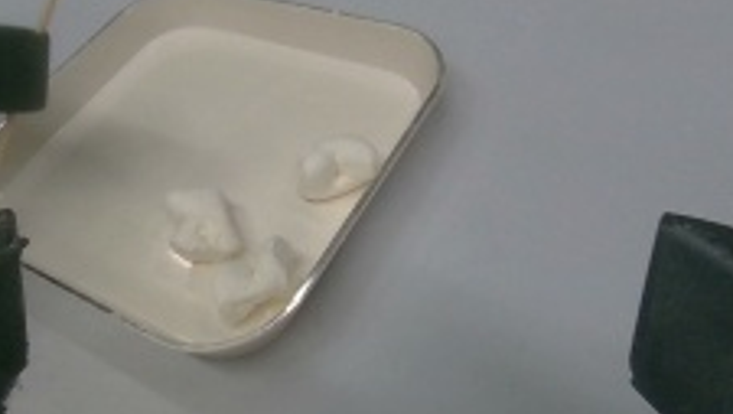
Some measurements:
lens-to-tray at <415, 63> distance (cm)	27
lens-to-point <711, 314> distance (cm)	8
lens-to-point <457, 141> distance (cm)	26
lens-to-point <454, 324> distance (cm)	21
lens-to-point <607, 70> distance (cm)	27
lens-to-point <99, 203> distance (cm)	25
